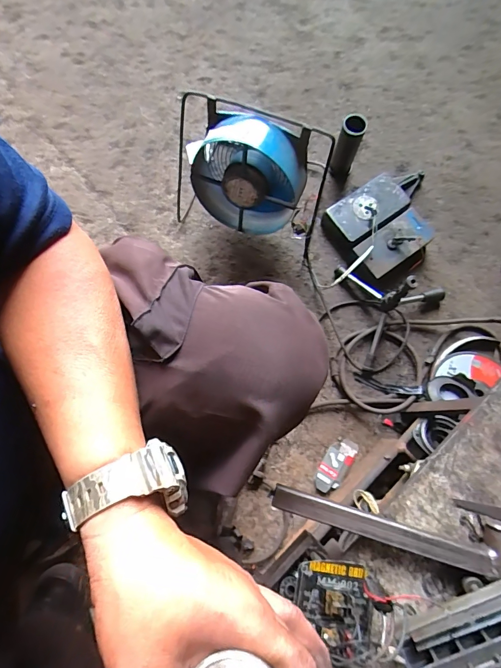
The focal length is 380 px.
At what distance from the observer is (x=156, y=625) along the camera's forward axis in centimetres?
18.7

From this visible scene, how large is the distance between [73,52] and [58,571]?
3.555 feet

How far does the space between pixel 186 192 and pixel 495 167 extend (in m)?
0.703

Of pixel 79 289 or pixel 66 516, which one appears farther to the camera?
pixel 79 289

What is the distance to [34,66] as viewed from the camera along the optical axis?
2.842 feet

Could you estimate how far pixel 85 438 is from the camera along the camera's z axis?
231 millimetres

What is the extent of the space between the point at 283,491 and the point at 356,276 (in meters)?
0.488

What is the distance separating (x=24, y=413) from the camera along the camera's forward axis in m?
0.308

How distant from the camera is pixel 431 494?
427 mm

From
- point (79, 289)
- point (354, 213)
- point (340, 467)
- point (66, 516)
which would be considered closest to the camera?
point (66, 516)

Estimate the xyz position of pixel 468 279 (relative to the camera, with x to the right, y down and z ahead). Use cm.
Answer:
(45.9, -11.5, 79.2)

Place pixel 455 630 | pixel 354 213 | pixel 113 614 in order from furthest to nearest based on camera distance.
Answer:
1. pixel 354 213
2. pixel 455 630
3. pixel 113 614

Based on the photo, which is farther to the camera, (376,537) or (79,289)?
(376,537)

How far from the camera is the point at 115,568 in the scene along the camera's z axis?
0.202 m

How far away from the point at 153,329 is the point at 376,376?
0.585 m

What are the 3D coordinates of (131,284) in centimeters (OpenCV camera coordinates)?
(-10.0, -4.1, 31.5)

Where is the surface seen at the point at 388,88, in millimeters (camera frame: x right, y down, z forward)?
(323, -573, 876)

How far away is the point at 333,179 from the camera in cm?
84.1

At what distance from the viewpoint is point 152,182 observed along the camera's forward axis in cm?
83.5

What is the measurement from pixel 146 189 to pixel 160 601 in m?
0.805

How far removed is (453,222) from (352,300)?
28.9 centimetres

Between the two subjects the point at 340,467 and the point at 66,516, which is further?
the point at 340,467

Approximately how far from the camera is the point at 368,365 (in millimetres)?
744
